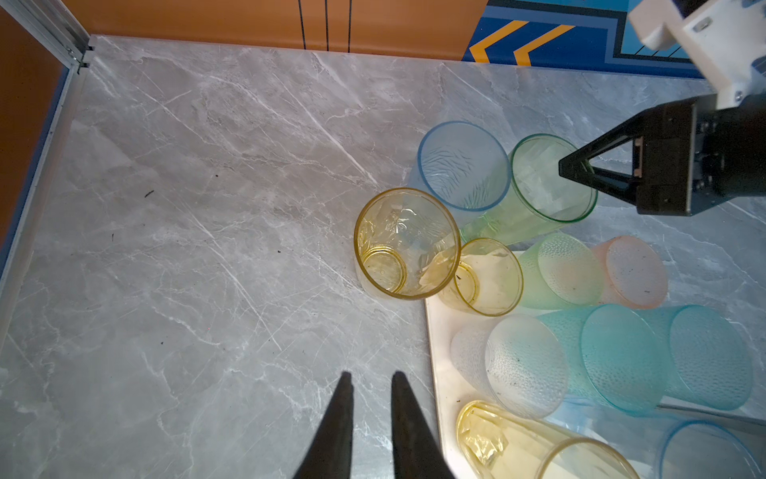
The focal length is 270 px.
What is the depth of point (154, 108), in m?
0.36
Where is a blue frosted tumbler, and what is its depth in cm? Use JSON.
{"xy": [618, 363], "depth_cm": 22.1}
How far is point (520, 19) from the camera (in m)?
0.42
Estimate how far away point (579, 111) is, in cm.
45.8
